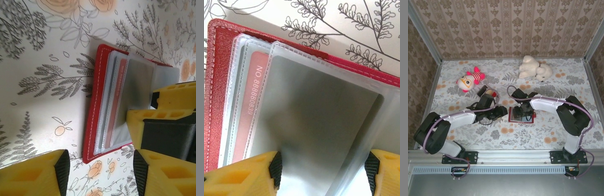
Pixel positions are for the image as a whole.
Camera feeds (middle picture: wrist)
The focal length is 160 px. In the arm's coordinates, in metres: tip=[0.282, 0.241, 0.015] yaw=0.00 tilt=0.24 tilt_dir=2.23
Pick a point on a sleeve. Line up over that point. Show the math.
Sleeve: at (321, 107)
Going straight down, the gripper lands at: (324, 157)
Error right in the picture ≈ 0.000 m
Error up in the picture ≈ 0.031 m
Picture right, in the arm's axes = (cos(yaw), sin(yaw)) = (cos(0.00), sin(0.00)) = (1.000, 0.000)
Picture up, in the arm's axes = (-sin(yaw), cos(yaw)) = (0.000, 1.000)
Move = error right * picture right + error up * picture up = 0.000 * (1.000, 0.000) + 0.031 * (0.000, 1.000) = (0.000, 0.031) m
Target = tip + move = (0.282, 0.241) + (0.000, 0.031) = (0.282, 0.272) m
Distance to move = sqrt(0.000^2 + 0.031^2) = 0.031 m
Lined up before the move (within 0.02 m)? 0.031 >= 0.02, so no
